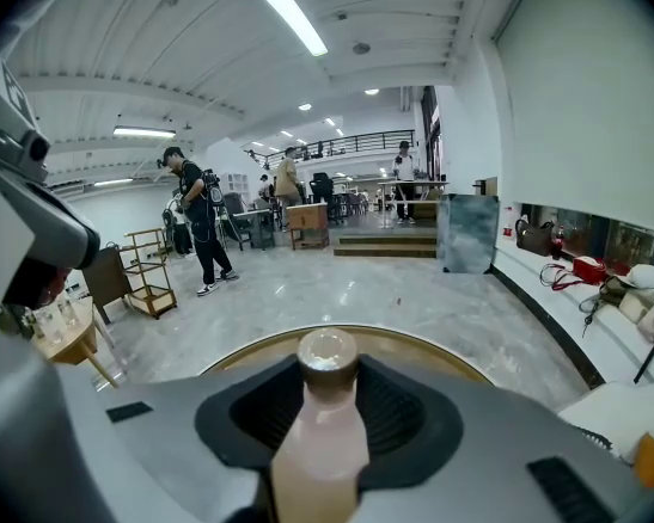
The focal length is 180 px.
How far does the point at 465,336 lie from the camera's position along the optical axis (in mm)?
823

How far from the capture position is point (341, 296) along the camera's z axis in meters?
1.446

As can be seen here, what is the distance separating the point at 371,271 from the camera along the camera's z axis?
1878 millimetres

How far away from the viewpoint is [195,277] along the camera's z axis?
2.268 meters

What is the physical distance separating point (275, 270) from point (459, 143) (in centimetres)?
320.2

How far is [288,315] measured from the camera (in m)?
1.264

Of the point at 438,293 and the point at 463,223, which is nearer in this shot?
the point at 438,293

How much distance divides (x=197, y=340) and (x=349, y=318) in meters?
1.044

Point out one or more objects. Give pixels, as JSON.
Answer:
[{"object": "container", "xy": [330, 431]}]

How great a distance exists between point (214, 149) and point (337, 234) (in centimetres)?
396.3

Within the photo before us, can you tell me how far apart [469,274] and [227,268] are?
2.731 metres

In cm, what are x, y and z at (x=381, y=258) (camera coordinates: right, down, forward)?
(70.6, -3.9, 225.9)

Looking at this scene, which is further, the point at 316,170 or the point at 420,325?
the point at 316,170

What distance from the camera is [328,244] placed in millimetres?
3233

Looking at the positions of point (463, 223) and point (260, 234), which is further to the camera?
point (260, 234)

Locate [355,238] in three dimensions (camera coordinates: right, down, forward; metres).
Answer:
(0.437, -0.356, 2.721)

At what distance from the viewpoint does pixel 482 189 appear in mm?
1466

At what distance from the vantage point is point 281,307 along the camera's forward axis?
4.523ft
